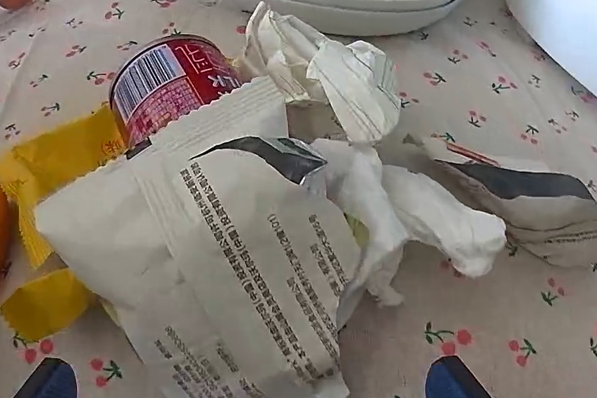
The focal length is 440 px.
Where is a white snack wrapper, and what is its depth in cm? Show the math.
Position in the image: (223, 267)
Edges: (129, 338), (340, 211)
Size in the image = √((340 − 129)² + (338 − 211)²) = 246 px
Actual size ≈ 6.8 cm
Distance from the camera = focal length × actual size ÷ size in the image = 440 × 6.8 ÷ 246 = 12.2 cm
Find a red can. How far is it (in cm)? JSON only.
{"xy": [180, 73], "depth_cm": 13.7}
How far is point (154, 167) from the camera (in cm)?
11.2
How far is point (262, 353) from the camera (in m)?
0.118
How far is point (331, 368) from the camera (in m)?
0.122
